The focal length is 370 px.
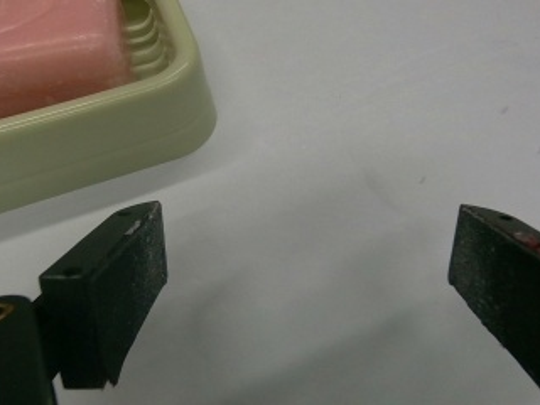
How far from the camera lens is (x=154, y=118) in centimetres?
12.3

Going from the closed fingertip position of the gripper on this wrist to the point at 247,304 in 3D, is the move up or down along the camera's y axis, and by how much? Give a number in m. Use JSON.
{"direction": "down", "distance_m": 0.024}

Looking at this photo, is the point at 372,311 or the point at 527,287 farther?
the point at 372,311

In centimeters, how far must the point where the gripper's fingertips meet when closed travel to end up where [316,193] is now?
2.4

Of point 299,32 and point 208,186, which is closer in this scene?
point 208,186

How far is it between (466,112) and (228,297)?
123 millimetres

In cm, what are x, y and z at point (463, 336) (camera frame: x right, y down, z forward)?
(5.8, 4.0, 10.9)

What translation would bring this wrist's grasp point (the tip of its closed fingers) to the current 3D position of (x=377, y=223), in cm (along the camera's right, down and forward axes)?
(2.7, 0.0, 1.4)

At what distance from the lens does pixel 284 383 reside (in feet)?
0.34

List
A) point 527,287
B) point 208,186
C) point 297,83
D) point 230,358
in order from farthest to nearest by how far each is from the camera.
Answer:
point 297,83 → point 208,186 → point 230,358 → point 527,287

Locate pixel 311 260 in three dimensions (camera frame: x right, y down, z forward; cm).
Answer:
(1.4, 1.9, 12.1)

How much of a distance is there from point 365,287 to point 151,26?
136 millimetres

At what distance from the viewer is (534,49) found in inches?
6.76

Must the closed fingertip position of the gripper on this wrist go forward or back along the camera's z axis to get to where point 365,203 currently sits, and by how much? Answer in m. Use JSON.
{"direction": "forward", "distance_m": 0.018}

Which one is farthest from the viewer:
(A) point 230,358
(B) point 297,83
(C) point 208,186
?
(B) point 297,83

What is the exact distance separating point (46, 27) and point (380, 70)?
13.0cm

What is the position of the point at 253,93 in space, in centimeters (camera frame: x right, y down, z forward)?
(-0.7, -4.7, 15.8)

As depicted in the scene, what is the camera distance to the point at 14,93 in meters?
0.11

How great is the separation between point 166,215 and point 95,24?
0.06 metres

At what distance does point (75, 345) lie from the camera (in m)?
0.07

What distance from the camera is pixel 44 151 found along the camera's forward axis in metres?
0.12

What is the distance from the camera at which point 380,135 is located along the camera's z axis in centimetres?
14.6

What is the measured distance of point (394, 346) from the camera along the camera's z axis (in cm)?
10.8

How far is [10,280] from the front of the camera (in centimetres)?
11.8

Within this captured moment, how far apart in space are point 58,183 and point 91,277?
0.265ft

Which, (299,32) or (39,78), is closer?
(39,78)
